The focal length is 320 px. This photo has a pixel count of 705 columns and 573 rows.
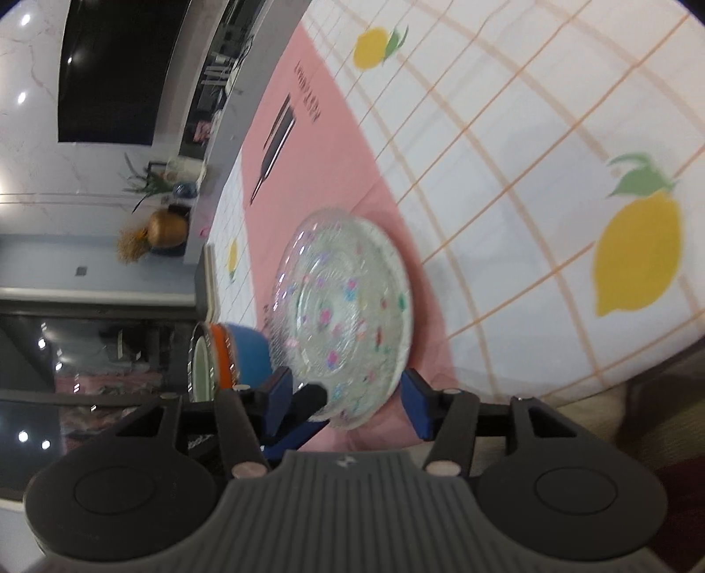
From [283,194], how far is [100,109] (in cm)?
184.6

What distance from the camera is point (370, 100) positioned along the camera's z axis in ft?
0.78

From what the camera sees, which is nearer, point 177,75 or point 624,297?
point 624,297

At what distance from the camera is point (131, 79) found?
1.20m

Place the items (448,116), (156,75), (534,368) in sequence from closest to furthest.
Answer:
(534,368) → (448,116) → (156,75)

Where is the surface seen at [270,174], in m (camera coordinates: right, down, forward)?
(-0.104, -0.168, 0.425)

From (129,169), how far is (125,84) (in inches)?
27.40

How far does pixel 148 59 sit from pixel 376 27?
1.71 meters

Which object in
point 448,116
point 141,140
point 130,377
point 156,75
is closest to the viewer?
point 448,116

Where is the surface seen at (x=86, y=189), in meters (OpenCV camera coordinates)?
(-1.887, -0.781, 1.757)

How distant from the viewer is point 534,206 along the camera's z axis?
13.0 centimetres

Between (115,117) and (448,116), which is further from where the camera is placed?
(115,117)

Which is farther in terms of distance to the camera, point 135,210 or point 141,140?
point 135,210

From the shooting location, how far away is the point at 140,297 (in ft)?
7.78

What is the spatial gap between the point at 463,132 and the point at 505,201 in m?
0.05

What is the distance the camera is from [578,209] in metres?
0.11

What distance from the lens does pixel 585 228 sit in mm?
109

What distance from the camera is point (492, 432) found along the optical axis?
86mm

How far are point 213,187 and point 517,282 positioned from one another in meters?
2.14

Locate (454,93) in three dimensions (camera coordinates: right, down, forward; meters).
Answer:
(0.065, -0.124, 0.166)

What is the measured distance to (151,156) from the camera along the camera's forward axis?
177.9 centimetres

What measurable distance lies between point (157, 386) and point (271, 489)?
10.740 feet

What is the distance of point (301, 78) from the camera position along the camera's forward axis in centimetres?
36.4
